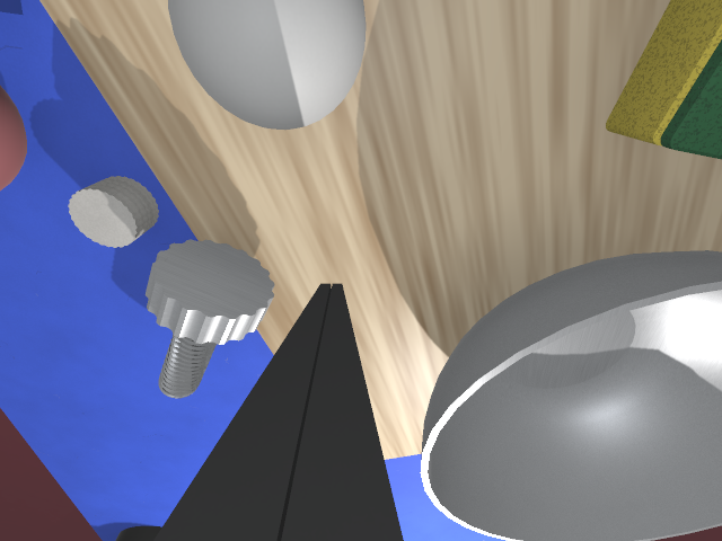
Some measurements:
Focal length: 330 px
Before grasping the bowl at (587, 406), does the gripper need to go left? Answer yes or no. No
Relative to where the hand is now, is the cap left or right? Left
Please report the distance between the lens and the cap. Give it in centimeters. 13.0 cm
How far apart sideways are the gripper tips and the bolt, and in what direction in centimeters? 4.7 cm left
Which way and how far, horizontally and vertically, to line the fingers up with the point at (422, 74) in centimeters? 3.2 cm right / 7.3 cm up
